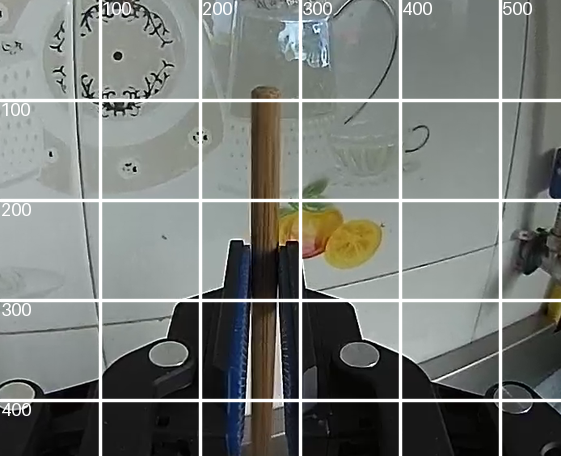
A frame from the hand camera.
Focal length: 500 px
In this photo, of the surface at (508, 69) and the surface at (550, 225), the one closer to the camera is the surface at (508, 69).
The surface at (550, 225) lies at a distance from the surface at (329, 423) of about 454mm.
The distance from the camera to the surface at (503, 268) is 440mm.
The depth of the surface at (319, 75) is 285mm.
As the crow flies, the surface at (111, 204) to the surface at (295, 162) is 112mm.
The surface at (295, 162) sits 303mm from the camera.
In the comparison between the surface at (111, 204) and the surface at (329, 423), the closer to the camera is the surface at (329, 423).
